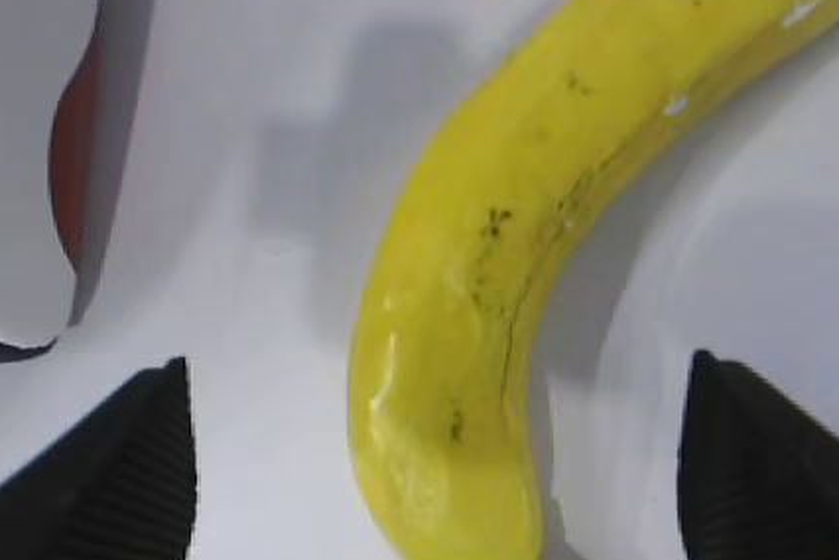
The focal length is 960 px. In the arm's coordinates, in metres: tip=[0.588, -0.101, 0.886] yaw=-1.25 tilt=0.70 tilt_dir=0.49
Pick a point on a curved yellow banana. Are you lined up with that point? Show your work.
Curved yellow banana: pixel (595, 200)
Going straight down, the gripper lands at: (463, 438)
Gap right in the image ≈ 0.024 m
Gap up in the image ≈ 0.044 m
Image right, in the arm's axes = (cos(yaw), sin(yaw)) = (cos(-1.25), sin(-1.25)) = (0.315, -0.949)
Image up, in the arm's axes = (-sin(yaw), cos(yaw)) = (0.949, 0.315)
Move = gap right × image right + gap up × image up = 0.024 × (0.315, -0.949) + 0.044 × (0.949, 0.315) = (0.049, -0.009) m
New position = tip + move = (0.588, -0.101) + (0.049, -0.009) = (0.637, -0.110) m
Distance to move = √(0.049² + (-0.009)²) = 0.050 m
Lined up (within 0.02 m)? 0.050 ≥ 0.02, so no
